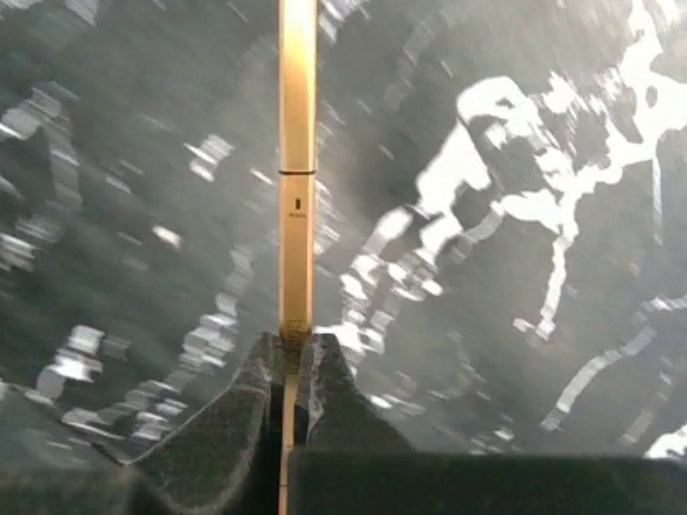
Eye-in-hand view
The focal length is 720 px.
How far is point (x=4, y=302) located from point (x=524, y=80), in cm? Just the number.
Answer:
21.4
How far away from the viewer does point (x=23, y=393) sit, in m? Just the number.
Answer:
0.296
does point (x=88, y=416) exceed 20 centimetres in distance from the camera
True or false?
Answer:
True
